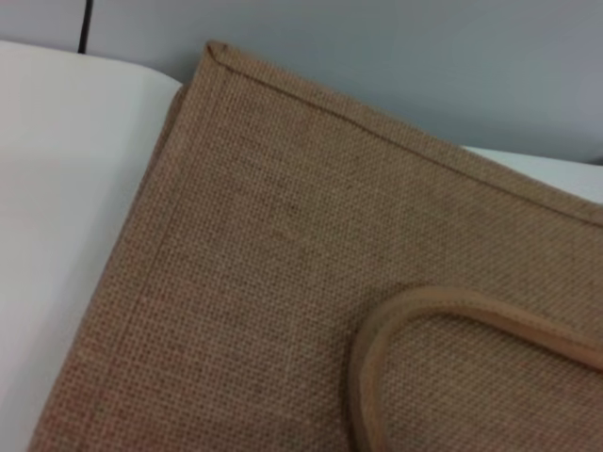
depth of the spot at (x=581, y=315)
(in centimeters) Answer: approximately 28.6 centimeters
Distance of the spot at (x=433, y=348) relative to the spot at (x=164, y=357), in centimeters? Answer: approximately 11.2 centimeters
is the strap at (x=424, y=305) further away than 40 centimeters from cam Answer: no
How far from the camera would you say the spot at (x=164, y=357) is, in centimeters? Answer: approximately 19.3 centimeters
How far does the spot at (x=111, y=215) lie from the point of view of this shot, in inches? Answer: approximately 9.1 inches
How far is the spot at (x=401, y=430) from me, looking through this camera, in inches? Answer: approximately 8.4 inches
